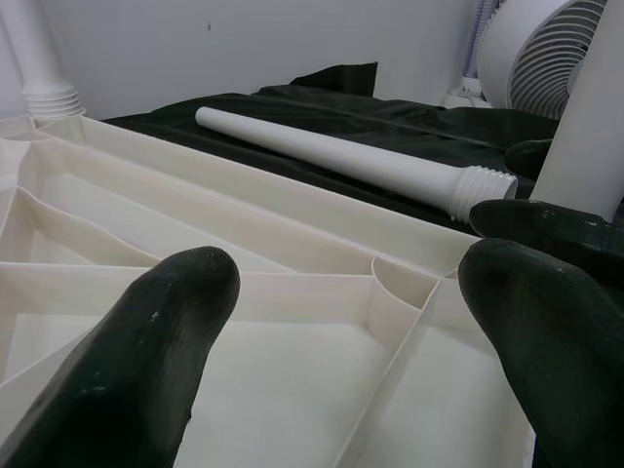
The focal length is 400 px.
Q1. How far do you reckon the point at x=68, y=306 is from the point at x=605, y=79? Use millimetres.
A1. 290 mm

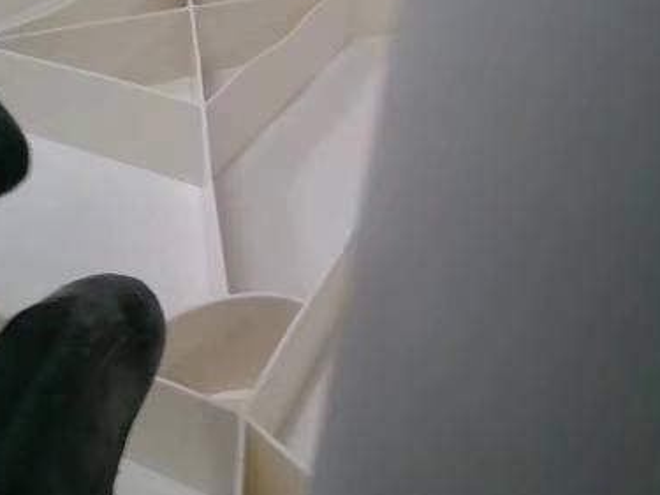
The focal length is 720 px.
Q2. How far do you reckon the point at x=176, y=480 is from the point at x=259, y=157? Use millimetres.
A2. 130 mm

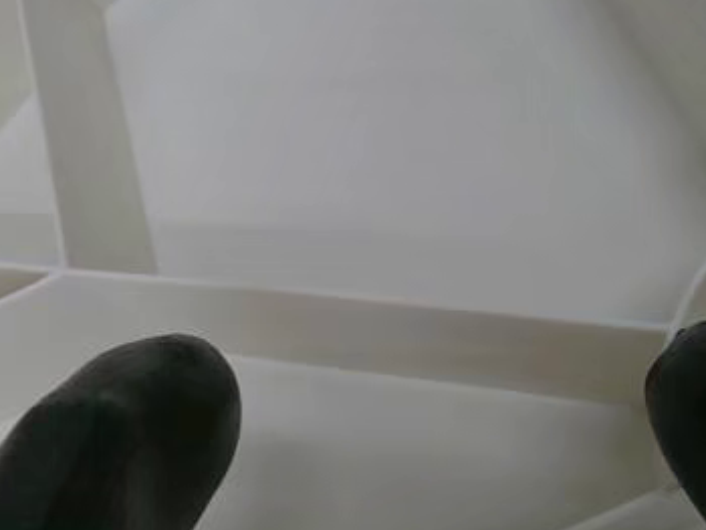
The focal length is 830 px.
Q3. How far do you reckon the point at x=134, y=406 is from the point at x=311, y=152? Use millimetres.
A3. 100 mm

